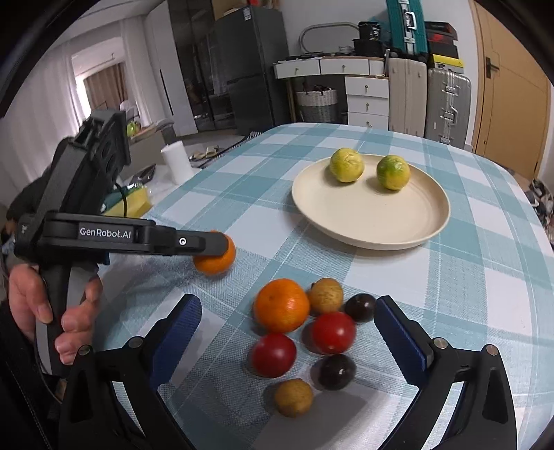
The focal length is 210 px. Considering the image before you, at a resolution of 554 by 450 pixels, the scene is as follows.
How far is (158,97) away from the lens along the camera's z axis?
234.1 cm

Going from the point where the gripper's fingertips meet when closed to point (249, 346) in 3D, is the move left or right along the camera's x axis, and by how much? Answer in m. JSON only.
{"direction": "left", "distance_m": 0.030}

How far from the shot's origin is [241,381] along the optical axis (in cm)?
12.7

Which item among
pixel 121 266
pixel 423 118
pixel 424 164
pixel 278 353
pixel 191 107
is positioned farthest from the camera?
pixel 191 107

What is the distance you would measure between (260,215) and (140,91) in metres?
3.616

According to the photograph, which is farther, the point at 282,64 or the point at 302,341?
the point at 282,64

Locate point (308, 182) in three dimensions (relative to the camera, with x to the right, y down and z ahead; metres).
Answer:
(0.029, -0.076, 0.277)

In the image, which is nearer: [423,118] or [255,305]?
[255,305]

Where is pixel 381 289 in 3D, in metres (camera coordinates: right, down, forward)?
(0.081, 0.044, 0.168)

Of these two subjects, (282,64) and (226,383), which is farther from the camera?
(282,64)

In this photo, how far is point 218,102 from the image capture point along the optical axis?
7.063 ft

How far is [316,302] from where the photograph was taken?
0.148 m

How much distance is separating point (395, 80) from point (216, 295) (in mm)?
1773

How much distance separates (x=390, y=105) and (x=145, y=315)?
1850 millimetres

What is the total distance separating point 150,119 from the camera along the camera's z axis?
8.043 feet

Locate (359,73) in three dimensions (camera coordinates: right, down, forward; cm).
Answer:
(56.3, -129.4, 121.9)

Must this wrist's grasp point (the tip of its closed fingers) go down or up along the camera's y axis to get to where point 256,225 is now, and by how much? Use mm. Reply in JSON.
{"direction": "up", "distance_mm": 52}

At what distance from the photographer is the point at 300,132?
512 millimetres

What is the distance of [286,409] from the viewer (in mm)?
96

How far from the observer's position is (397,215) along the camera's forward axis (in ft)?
0.746

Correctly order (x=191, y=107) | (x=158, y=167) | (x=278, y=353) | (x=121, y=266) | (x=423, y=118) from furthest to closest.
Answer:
1. (x=191, y=107)
2. (x=423, y=118)
3. (x=158, y=167)
4. (x=121, y=266)
5. (x=278, y=353)

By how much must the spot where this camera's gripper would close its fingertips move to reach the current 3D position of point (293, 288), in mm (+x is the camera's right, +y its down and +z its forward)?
(3, -2, 17)

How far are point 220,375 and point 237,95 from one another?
7.823ft

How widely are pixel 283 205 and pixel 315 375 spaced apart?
200 millimetres

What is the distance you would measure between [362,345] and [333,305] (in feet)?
0.131

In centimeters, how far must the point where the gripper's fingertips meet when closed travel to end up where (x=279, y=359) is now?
4.1

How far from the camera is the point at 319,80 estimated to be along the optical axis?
1547 millimetres
